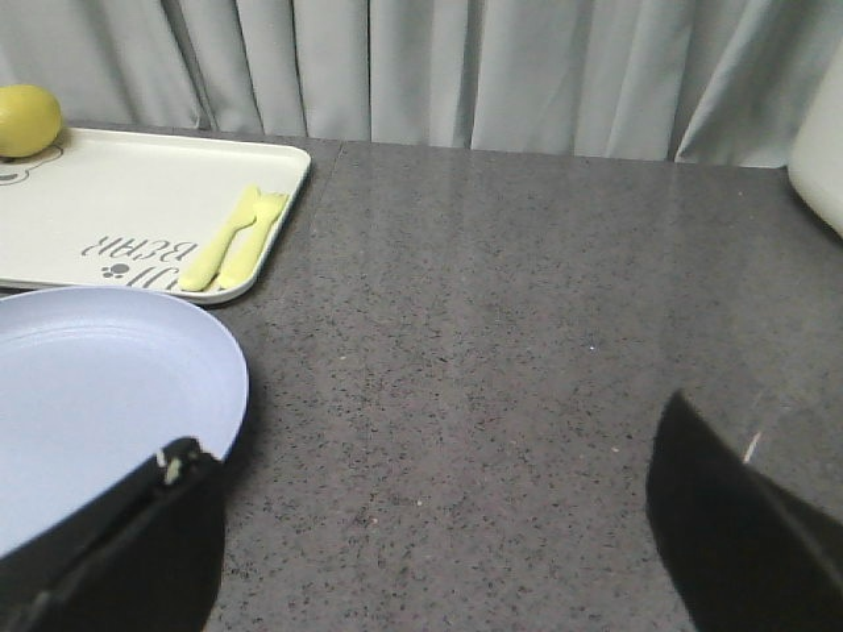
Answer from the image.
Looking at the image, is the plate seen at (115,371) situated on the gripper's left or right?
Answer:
left
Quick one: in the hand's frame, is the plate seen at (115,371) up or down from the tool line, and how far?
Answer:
down by 0.114 metres
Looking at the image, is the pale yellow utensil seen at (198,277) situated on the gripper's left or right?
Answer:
left
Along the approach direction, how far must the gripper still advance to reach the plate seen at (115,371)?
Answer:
0.267 metres
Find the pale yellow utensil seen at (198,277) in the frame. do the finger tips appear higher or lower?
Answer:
lower
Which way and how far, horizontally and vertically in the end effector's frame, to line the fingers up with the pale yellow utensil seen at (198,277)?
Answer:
left by 0.170 metres, down by 0.084 metres
